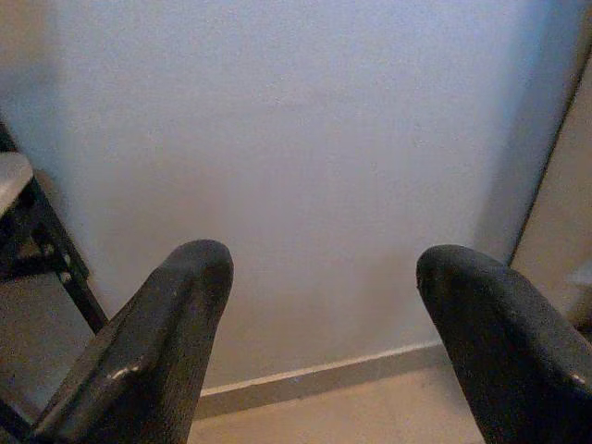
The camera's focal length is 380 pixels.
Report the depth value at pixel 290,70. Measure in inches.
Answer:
Maybe 16.9 in.
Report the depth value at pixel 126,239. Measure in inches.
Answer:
Maybe 20.3 in.
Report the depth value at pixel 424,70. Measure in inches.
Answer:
Maybe 18.2 in.
